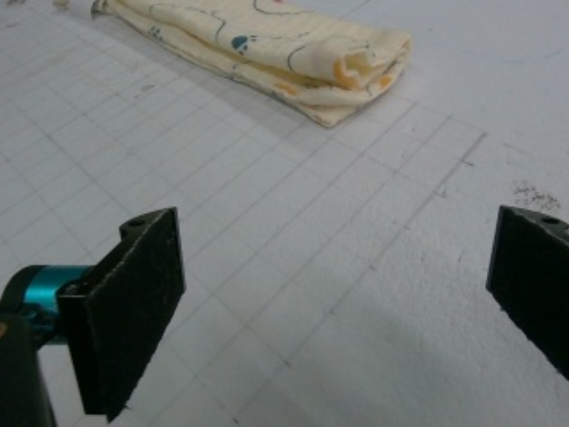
Input: how far away is the spot at (x=310, y=111) from the camera in this shot
Output: It's 201 mm away.
Input: Please estimate how far the spot at (x=283, y=292) lies from the spot at (x=489, y=301).
Output: approx 73 mm
Input: Estimate, in the real 3D scene, the distance from the spot at (x=310, y=111) to the spot at (x=255, y=212).
Output: That's roughly 66 mm.
